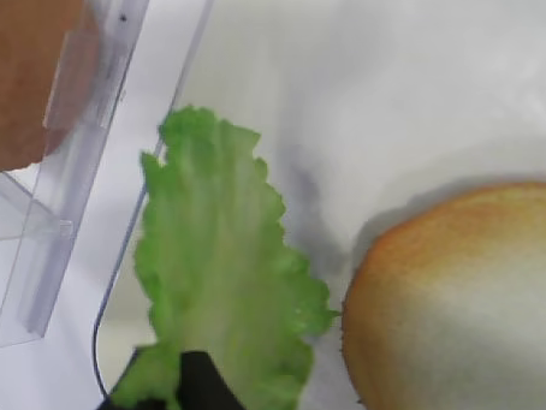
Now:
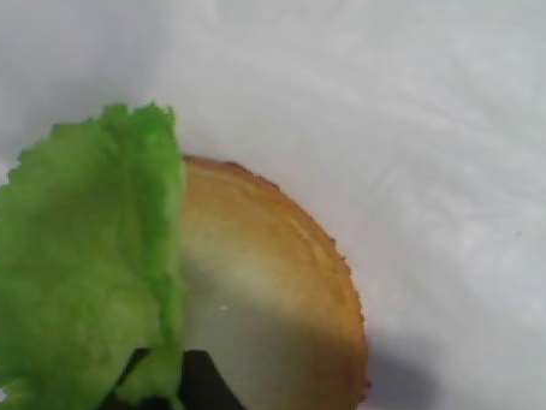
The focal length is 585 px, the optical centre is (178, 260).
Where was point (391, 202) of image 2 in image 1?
out of view
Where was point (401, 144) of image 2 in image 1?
out of view
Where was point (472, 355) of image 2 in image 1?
out of view
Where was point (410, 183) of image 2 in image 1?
out of view
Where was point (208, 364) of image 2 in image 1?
on the gripper
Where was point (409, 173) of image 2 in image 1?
out of view
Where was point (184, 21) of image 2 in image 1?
out of view
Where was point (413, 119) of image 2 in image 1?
out of view
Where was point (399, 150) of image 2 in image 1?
out of view
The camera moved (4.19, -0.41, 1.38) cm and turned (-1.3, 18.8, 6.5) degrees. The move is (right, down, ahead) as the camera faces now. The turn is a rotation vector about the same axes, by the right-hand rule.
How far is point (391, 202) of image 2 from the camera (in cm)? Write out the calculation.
Match in image 1: out of view, so can't triangulate
Estimated depth: about 14.1 cm
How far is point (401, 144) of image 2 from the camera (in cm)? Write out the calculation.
Match in image 1: out of view, so can't triangulate
Estimated depth: about 13.8 cm
